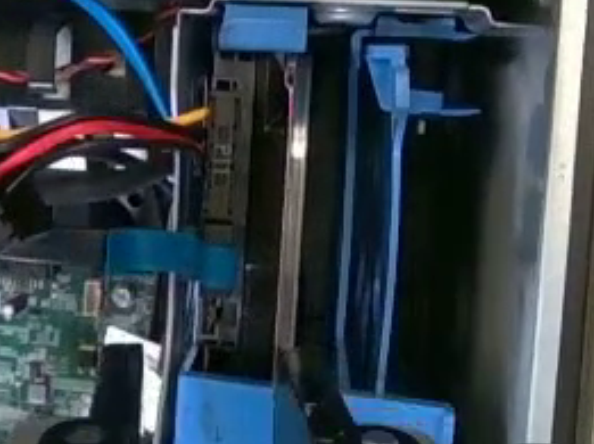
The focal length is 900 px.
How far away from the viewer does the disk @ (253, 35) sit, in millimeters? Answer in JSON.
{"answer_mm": 167}

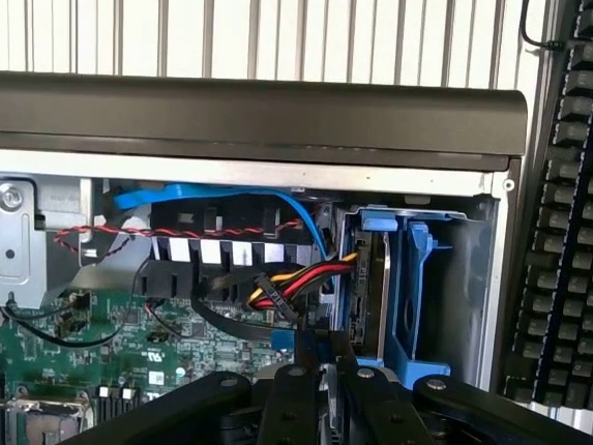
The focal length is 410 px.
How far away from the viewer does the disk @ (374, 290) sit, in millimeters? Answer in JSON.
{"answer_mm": 206}

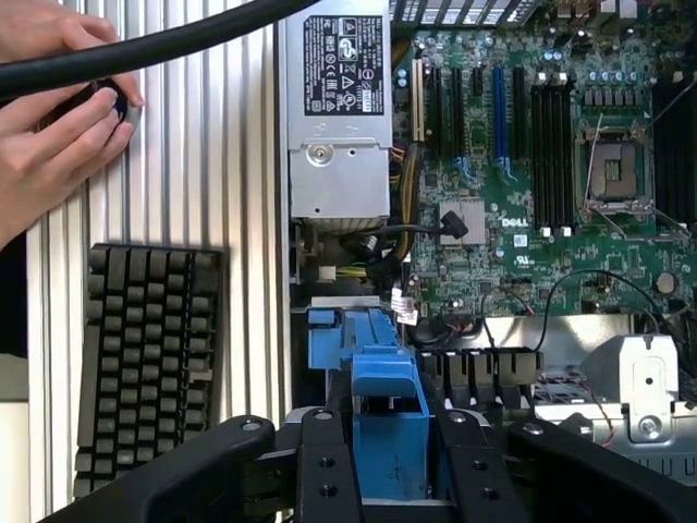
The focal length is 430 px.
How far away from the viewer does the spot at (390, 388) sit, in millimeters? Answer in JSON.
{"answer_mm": 120}

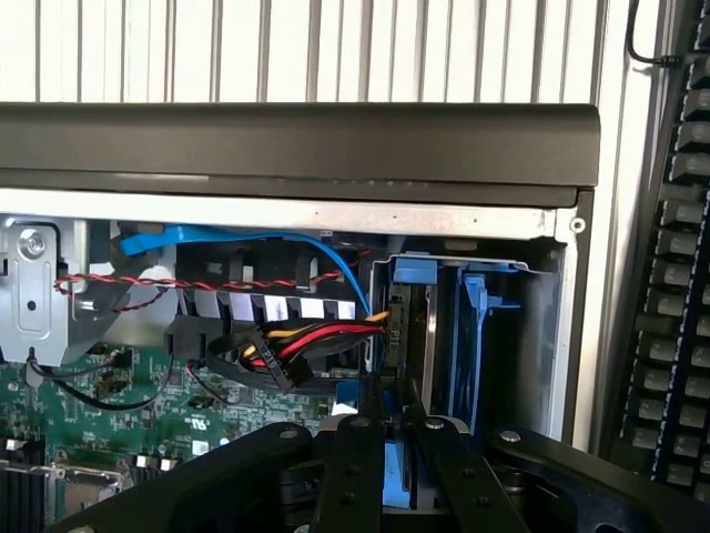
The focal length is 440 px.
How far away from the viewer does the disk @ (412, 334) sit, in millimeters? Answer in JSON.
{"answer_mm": 178}

